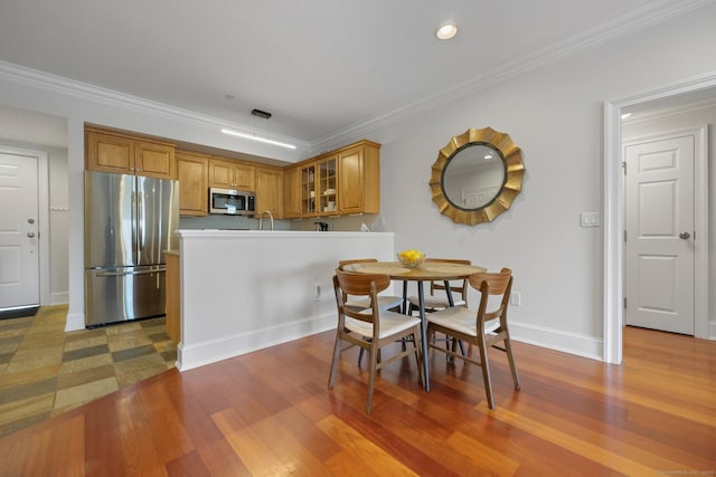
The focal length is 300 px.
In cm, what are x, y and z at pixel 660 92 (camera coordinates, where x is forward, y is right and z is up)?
(209, 212, 103)

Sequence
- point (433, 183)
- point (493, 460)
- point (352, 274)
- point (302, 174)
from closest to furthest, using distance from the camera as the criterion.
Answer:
point (493, 460), point (352, 274), point (433, 183), point (302, 174)

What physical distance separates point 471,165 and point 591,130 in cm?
99

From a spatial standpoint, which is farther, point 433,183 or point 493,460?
point 433,183

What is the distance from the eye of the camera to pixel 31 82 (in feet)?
9.50

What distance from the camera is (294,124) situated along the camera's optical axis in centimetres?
427

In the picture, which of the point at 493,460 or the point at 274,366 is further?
the point at 274,366

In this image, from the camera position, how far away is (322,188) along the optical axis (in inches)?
178

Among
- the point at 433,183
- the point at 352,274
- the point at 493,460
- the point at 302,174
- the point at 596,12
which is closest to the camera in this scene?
the point at 493,460

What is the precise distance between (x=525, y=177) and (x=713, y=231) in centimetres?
186

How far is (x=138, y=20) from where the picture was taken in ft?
7.20

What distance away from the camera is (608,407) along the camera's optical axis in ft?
5.53

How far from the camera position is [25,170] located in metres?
4.21

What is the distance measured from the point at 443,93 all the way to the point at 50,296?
6.06 meters

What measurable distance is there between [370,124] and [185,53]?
2.28 m

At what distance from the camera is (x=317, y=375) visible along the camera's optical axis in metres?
2.10

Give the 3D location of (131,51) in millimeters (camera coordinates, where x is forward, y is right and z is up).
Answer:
(2564, -1954, 1612)

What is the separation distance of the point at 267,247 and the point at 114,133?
8.19 feet

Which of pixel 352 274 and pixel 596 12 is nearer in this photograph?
pixel 352 274

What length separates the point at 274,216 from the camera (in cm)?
512

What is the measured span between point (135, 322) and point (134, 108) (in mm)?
2490

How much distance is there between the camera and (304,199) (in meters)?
4.88

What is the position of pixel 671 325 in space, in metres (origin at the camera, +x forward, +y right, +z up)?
(2.97, 3.14, -0.87)
